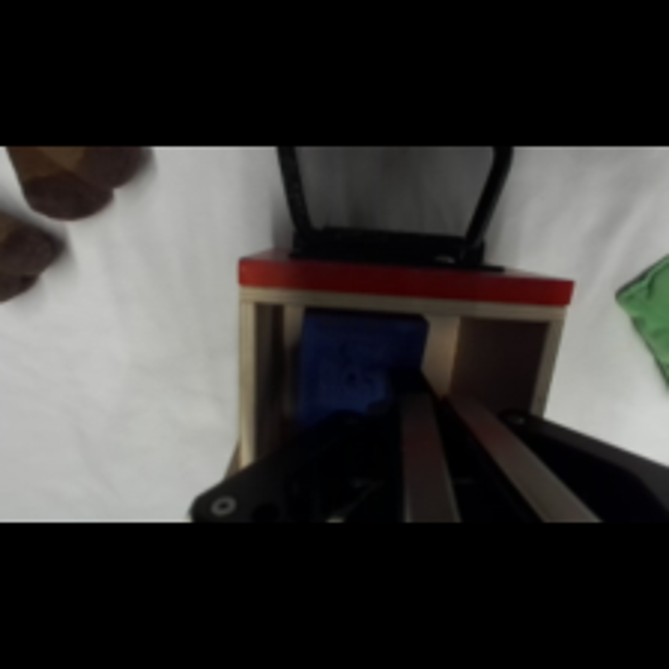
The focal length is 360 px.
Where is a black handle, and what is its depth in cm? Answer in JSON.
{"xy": [389, 246], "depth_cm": 15.5}
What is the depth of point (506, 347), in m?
0.161
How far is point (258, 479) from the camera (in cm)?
8.7
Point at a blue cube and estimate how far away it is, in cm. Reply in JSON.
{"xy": [353, 368], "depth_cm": 16.2}
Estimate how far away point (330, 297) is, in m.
0.126
